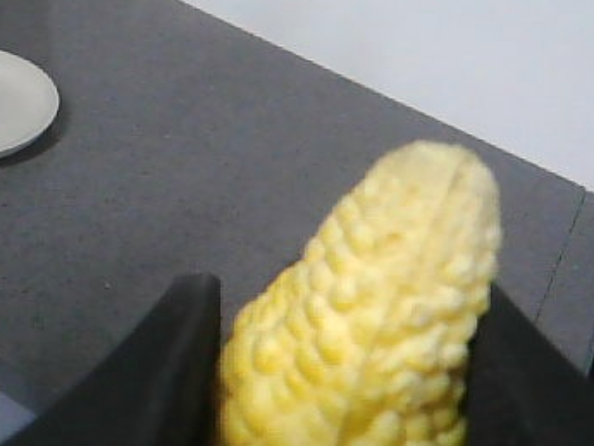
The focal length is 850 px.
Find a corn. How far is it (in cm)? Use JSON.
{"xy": [340, 434], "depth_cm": 9.6}
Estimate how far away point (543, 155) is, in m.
1.072
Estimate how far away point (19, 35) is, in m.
1.035
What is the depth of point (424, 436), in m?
0.099
